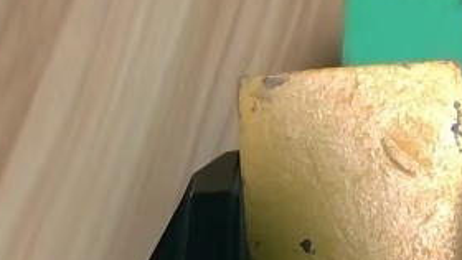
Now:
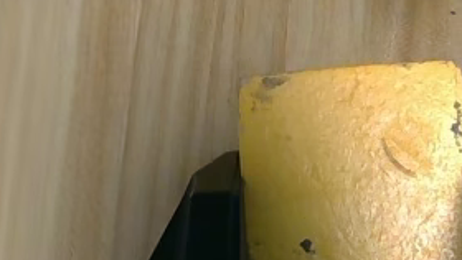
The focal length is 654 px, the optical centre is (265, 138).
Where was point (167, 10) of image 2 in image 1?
out of view
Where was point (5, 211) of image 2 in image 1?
[123, 74]
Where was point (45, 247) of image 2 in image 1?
[148, 106]
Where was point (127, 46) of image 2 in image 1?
out of view
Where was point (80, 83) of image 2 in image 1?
out of view
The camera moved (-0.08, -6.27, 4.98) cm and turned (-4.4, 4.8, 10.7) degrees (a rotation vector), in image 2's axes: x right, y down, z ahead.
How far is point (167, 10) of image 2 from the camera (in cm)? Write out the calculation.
Same point in image 1: out of view, so can't triangulate
Depth ≈ 24.8 cm
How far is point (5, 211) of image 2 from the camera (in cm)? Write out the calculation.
Same point in image 1: (123, 74)
Lens distortion: small
With the camera's turn undone = (123, 74) rotated by (4.4, -4.8, -10.7) degrees = (49, 55)
Parallax in y = 55 - 211 = -156 px
Pixels from centre = 55 - 138 = -83 px
Depth = (focal length · move down - pixels from centre · move ahead) / parallax = (654 · (-6.27) - (-83) · 4.98) / (-156) = (-4100.58 - (-413.34)) / (-156) = -3687.24 / (-156) = 23.6 cm
